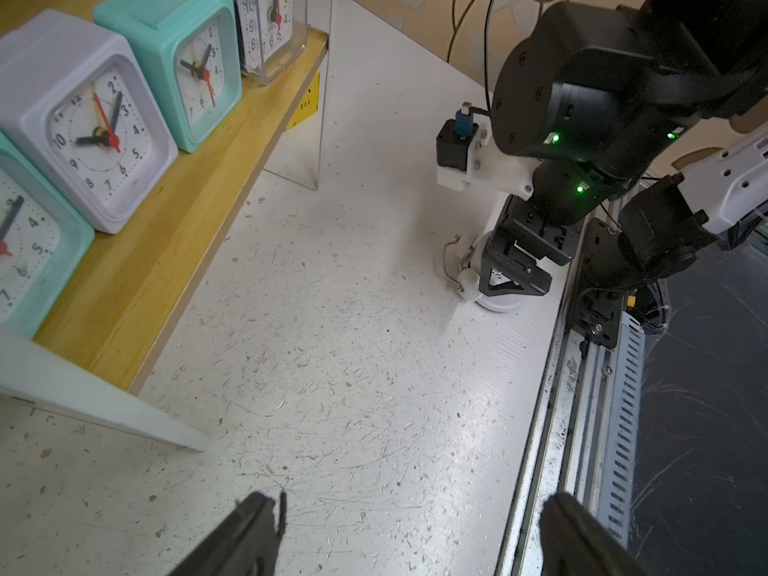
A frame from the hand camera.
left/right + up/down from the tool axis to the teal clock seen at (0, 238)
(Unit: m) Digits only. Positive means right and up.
(-0.154, 0.052)
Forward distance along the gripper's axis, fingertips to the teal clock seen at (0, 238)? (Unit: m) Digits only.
0.067
